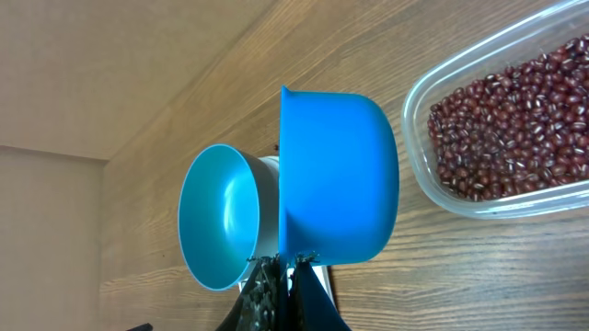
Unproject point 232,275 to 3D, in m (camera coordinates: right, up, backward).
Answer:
(-0.072, -0.134, -0.358)

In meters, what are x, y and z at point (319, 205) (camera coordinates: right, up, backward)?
(0.009, -0.013, -0.095)

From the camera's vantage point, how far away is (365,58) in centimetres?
34.9

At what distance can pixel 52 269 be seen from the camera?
2.596ft

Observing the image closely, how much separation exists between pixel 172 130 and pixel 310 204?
2.098 ft

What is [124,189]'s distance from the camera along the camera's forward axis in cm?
82.7

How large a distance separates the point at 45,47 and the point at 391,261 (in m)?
0.627

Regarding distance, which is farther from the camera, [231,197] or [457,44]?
[231,197]

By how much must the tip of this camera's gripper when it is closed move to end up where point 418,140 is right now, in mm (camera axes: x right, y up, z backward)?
(99, 54, -139)

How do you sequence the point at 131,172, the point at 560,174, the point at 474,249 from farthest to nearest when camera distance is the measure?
the point at 131,172 > the point at 474,249 > the point at 560,174

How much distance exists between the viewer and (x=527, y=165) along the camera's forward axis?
0.638ft

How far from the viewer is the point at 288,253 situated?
3.79 inches

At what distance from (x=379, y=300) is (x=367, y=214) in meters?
0.249

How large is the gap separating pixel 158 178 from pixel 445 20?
0.628 m

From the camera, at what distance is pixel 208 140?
0.561 m

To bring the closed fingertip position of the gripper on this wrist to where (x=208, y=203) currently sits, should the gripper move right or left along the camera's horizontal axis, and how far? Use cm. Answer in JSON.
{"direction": "left", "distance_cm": 11.7}

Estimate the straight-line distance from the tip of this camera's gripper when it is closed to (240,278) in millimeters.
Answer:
231

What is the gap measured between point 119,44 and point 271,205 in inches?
16.98

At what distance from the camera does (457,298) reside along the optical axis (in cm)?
25.8

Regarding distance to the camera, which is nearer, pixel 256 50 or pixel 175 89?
pixel 256 50

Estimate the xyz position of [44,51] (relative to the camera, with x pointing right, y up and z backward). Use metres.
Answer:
(-0.422, 0.193, -0.504)

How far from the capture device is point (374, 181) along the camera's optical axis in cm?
9.8

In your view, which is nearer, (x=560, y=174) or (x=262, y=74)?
(x=560, y=174)

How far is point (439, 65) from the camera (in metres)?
0.219

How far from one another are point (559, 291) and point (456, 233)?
0.075 metres

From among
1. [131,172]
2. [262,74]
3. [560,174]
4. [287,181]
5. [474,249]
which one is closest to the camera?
[287,181]

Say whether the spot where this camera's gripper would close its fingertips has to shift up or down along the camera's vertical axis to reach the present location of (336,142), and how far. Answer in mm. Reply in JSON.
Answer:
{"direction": "up", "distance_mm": 42}
